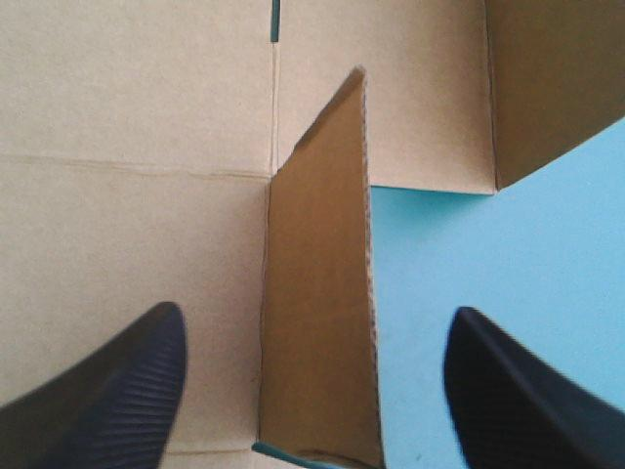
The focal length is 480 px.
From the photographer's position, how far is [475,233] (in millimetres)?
214

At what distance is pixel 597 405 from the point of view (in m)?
0.078

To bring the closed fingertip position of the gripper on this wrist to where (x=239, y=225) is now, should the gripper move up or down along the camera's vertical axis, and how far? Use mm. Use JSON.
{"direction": "up", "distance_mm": 27}

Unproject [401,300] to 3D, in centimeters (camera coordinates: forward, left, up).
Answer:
(19.9, -3.7, -3.7)

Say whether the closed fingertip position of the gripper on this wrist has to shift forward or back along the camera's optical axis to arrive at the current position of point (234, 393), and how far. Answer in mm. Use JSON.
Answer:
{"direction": "forward", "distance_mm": 55}

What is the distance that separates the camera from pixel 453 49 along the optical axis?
0.234 metres

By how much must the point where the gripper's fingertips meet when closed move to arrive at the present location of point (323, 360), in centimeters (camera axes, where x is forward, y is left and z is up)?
(0.2, -0.2, -0.6)

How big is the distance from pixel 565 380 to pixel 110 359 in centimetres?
8.2

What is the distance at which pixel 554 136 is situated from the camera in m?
0.176

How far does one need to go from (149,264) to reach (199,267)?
1.8 centimetres

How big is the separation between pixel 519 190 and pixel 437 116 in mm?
50

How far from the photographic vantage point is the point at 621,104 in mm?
140

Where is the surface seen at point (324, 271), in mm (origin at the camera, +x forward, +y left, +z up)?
(129, -4, -16)

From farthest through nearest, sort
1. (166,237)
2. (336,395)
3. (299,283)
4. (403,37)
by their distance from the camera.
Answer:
1. (403,37)
2. (166,237)
3. (299,283)
4. (336,395)

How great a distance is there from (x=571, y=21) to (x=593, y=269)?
11.3 cm

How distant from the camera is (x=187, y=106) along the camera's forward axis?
0.201m

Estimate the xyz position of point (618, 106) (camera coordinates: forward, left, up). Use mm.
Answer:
(141, -89, 31)

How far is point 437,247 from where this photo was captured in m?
0.208

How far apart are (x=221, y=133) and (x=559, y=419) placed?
0.161m

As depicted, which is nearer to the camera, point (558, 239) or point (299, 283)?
point (299, 283)

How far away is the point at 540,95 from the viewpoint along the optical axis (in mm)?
186

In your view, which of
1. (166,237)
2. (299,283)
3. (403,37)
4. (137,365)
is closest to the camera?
(137,365)

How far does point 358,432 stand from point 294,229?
73mm

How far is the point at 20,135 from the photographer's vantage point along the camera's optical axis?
0.186m

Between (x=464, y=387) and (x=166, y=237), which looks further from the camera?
(x=166, y=237)

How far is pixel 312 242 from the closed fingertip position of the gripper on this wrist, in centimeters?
3.0
